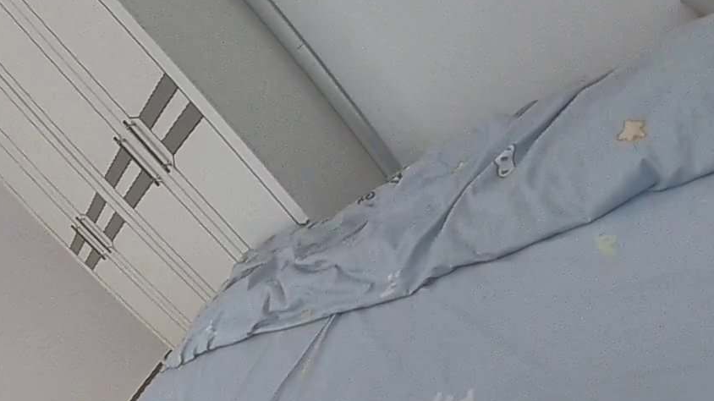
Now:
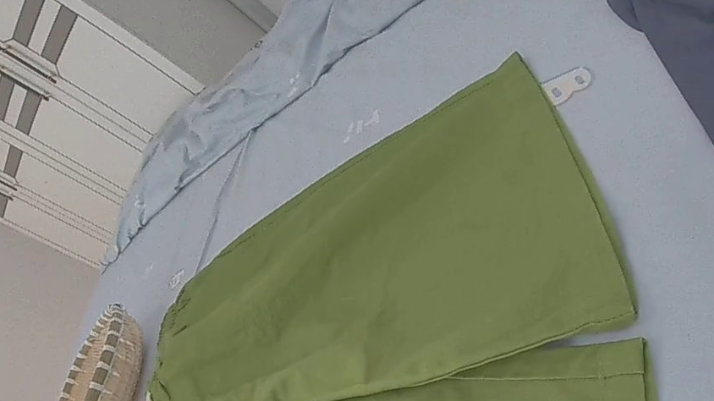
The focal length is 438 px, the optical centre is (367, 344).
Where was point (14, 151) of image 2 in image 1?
[117, 218]
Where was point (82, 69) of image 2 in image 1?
[196, 168]
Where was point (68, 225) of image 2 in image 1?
[150, 299]
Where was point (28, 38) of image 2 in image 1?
[153, 122]
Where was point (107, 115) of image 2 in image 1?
[210, 216]
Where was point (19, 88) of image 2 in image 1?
[135, 164]
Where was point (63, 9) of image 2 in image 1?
[190, 106]
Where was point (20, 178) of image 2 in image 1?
[117, 243]
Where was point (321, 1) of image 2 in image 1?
[440, 193]
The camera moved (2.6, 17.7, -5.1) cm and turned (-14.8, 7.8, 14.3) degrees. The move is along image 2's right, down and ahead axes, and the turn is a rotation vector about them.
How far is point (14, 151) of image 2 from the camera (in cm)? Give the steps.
In image 1: (117, 218)
Lens distortion: too large to triangulate
Depth by eye ≈ 145.7 cm
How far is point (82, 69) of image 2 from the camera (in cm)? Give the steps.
In image 1: (196, 168)
Lens distortion: too large to triangulate
Depth by eye ≈ 113.9 cm
